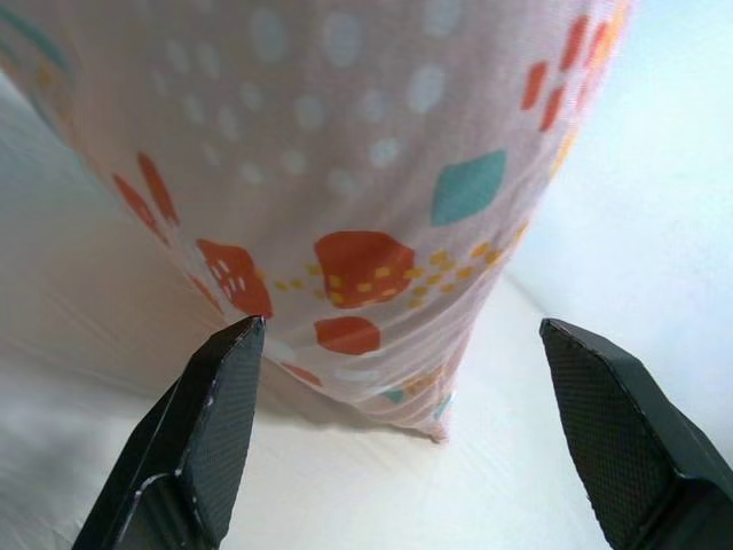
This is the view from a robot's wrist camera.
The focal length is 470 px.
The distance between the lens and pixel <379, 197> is 96 mm.
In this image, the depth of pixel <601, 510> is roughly 82 mm.
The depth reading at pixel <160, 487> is 63 mm.
